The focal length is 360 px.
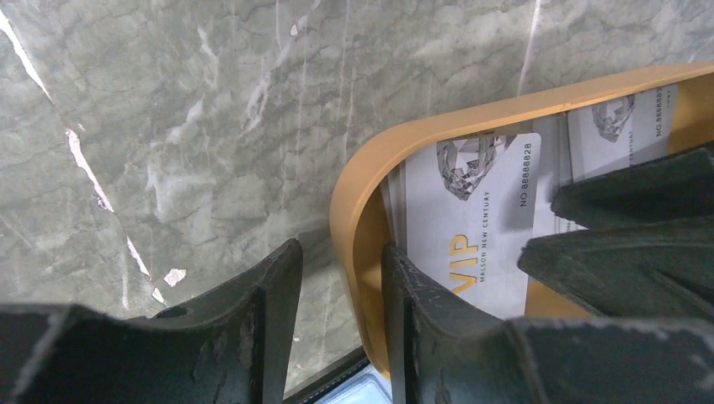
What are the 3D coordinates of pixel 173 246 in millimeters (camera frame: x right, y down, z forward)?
(-71, 16, 141)

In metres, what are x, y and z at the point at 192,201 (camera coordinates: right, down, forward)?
(-0.062, -0.001, 0.138)

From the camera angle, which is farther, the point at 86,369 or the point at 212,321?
the point at 212,321

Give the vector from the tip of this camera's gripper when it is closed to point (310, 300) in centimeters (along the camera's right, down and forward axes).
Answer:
(-1.4, 2.6, 1.4)

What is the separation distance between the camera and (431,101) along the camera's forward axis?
5.89 inches

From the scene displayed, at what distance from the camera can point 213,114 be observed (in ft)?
0.430

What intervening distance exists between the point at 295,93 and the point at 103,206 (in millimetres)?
81

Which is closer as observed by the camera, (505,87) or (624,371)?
(624,371)

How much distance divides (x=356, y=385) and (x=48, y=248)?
0.138 metres

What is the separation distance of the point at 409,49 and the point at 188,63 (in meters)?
0.081

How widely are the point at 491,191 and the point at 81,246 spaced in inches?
6.06

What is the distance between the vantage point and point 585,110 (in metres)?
0.156

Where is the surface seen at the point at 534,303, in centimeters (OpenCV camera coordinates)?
(8.4, 4.7, 17.1)

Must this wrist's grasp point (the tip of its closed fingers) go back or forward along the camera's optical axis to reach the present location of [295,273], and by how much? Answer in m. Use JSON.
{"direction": "back", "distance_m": 0.020}

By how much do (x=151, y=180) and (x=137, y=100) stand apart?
0.093 ft

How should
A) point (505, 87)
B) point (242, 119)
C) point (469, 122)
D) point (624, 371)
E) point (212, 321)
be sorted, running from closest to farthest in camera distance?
point (624, 371) → point (212, 321) → point (469, 122) → point (242, 119) → point (505, 87)

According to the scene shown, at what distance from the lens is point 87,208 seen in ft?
0.426

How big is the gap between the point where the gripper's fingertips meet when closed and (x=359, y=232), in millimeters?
17

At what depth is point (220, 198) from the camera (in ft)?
0.460

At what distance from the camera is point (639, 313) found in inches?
4.23

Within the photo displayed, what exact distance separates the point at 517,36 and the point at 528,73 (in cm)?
1.6

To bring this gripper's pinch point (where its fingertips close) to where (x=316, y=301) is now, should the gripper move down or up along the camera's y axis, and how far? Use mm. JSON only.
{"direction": "down", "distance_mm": 27}

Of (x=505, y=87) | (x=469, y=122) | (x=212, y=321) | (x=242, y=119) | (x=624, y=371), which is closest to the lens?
(x=624, y=371)

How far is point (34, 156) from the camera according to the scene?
0.121m

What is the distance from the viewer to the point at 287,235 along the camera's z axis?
151 mm

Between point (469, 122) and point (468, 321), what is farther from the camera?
point (469, 122)

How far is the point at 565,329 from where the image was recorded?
0.033 metres
